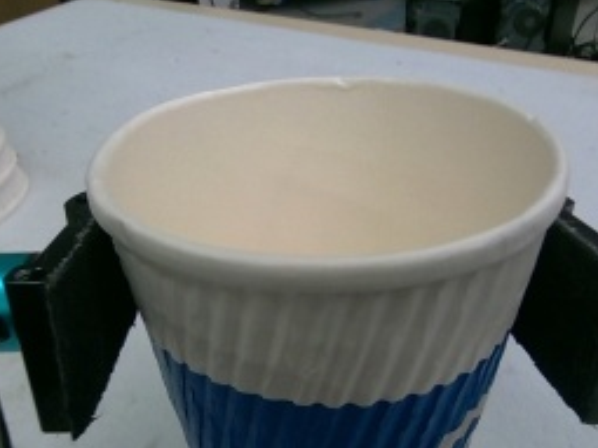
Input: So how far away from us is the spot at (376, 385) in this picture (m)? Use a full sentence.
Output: The camera is separated from the spot at (376, 385) by 0.067m.
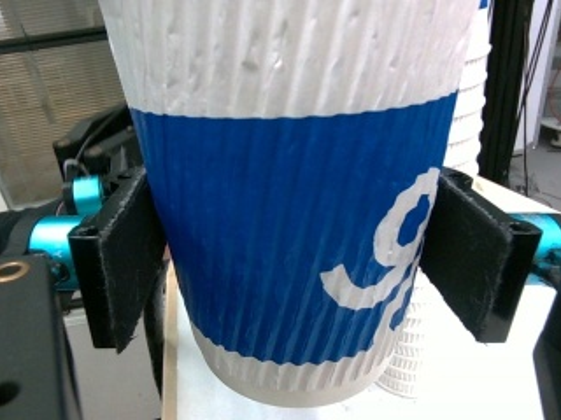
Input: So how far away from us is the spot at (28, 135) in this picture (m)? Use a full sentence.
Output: The camera is separated from the spot at (28, 135) by 2.268m.
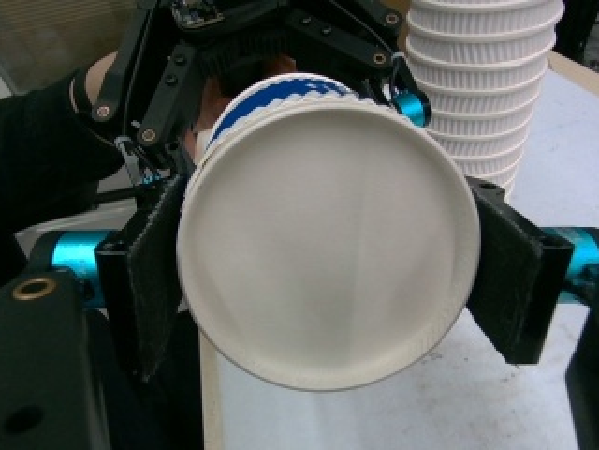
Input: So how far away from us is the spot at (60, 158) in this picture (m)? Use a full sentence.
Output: The camera is separated from the spot at (60, 158) by 0.290m.
